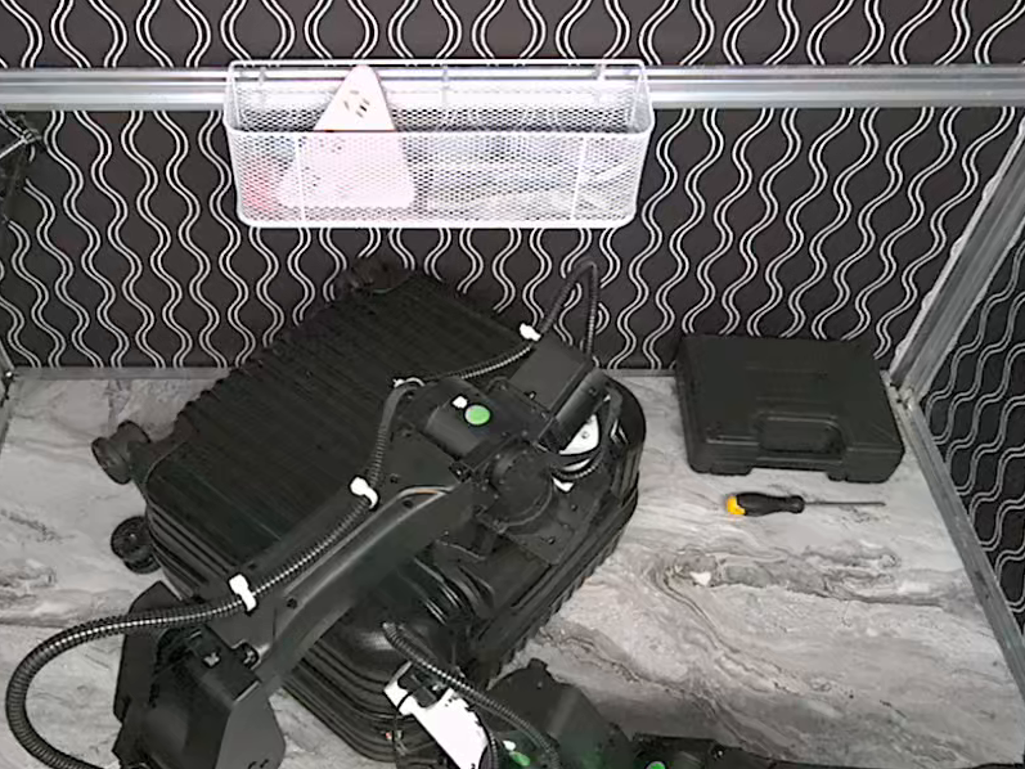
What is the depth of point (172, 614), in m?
0.527
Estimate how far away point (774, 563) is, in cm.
105.1
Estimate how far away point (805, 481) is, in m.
1.098
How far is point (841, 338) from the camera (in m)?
1.223
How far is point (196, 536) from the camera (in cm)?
83.9
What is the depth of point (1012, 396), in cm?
106.1
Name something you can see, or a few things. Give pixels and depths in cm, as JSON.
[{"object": "yellow black handled screwdriver", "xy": [741, 503], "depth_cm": 107.7}, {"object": "black plastic tool case", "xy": [807, 405], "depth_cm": 112.6}]
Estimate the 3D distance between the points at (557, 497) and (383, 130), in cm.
40.4
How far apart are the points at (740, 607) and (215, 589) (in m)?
0.670
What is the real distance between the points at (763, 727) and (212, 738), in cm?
62.3
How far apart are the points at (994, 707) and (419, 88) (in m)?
0.822
